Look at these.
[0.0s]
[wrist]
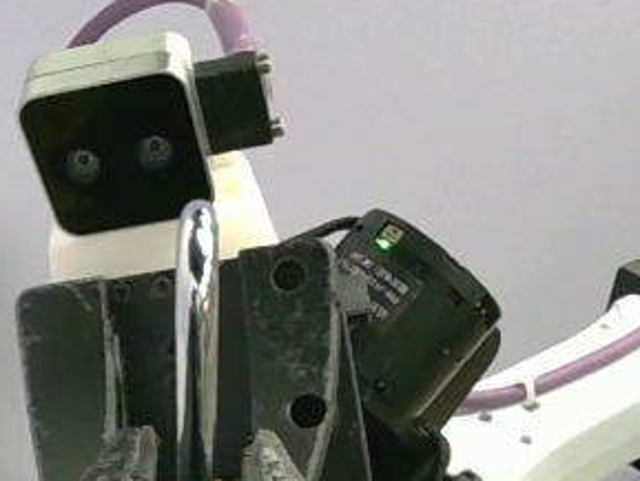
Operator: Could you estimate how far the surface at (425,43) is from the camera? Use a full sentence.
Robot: In this image, the depth of the surface at (425,43) is roughly 73.1 centimeters.
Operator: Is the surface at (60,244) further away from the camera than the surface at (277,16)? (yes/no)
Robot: no
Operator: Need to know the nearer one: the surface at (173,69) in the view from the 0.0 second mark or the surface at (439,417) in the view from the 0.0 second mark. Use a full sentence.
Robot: From the camera's viewpoint, the closer of the surface at (173,69) in the view from the 0.0 second mark and the surface at (439,417) in the view from the 0.0 second mark is the surface at (173,69) in the view from the 0.0 second mark.
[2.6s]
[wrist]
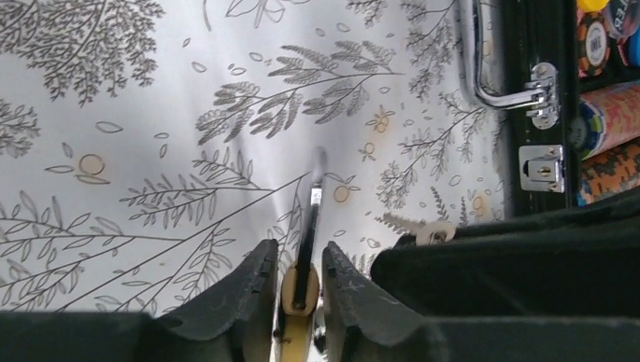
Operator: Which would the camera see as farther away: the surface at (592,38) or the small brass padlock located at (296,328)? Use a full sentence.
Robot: Looking at the surface at (592,38) and the small brass padlock located at (296,328), the one further back is the surface at (592,38).
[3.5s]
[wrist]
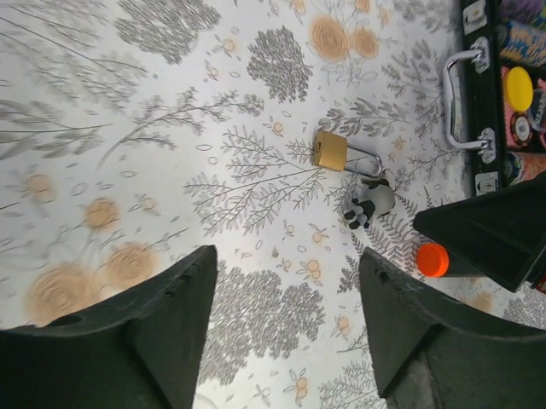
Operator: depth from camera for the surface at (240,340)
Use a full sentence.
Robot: From the lens, the surface at (240,340) is about 27.6 centimeters away.
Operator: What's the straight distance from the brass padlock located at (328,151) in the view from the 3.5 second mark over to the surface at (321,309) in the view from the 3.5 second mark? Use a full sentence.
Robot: The segment joining the brass padlock located at (328,151) in the view from the 3.5 second mark and the surface at (321,309) in the view from the 3.5 second mark has a length of 13.3 centimeters.
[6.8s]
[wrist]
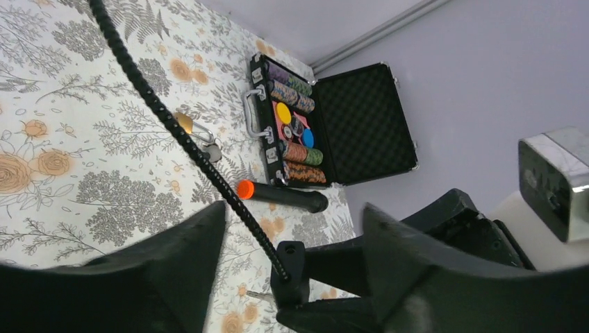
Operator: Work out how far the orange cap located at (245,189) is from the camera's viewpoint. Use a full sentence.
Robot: In camera coordinates, the orange cap located at (245,189) has a depth of 50.8 centimeters.
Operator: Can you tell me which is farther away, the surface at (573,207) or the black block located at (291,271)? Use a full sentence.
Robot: Looking at the surface at (573,207) and the black block located at (291,271), the one further back is the black block located at (291,271).
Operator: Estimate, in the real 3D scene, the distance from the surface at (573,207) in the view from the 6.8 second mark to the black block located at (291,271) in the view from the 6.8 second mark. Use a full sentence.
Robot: distance from the surface at (573,207) in the view from the 6.8 second mark to the black block located at (291,271) in the view from the 6.8 second mark is roughly 13.5 centimeters
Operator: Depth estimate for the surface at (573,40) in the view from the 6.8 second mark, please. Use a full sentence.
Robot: Seen from the camera, the surface at (573,40) in the view from the 6.8 second mark lies at a depth of 62.6 centimeters.
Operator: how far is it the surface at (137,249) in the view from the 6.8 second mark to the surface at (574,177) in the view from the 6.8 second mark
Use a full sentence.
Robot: The surface at (137,249) in the view from the 6.8 second mark and the surface at (574,177) in the view from the 6.8 second mark are 16.6 centimeters apart.
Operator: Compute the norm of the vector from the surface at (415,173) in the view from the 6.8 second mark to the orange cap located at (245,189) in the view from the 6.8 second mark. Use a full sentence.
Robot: Taking depth into account, the surface at (415,173) in the view from the 6.8 second mark and the orange cap located at (245,189) in the view from the 6.8 second mark are 49.2 centimeters apart.
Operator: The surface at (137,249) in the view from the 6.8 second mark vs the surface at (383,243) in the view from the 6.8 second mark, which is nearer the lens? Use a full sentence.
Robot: In the depth comparison of the surface at (137,249) in the view from the 6.8 second mark and the surface at (383,243) in the view from the 6.8 second mark, the closer one is the surface at (137,249) in the view from the 6.8 second mark.
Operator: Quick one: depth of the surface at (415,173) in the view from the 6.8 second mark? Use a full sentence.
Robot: Looking through the camera, the surface at (415,173) in the view from the 6.8 second mark is about 79.0 centimeters away.
